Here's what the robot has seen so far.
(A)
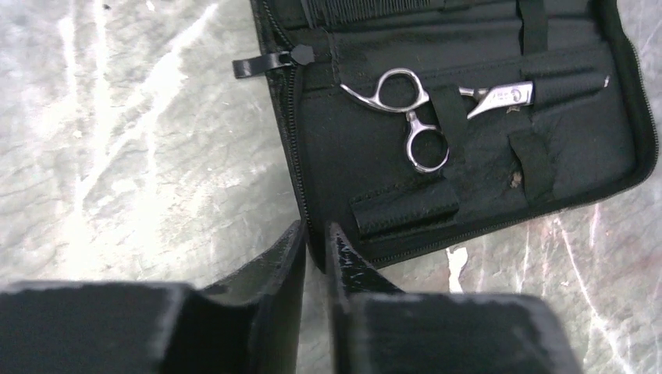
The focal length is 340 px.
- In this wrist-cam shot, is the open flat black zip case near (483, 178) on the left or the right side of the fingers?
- right
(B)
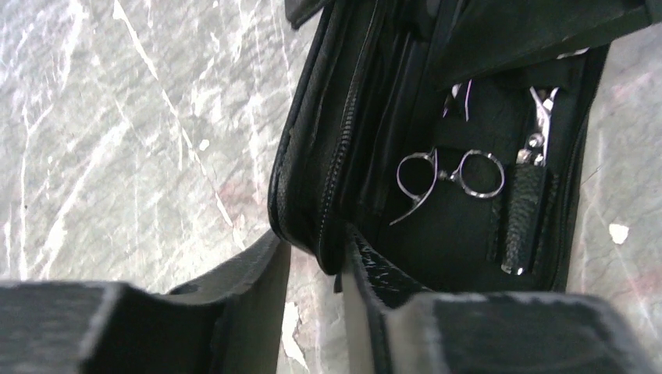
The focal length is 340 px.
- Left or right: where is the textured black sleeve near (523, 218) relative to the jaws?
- right
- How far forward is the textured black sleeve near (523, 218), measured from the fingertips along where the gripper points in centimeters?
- 1.3 cm
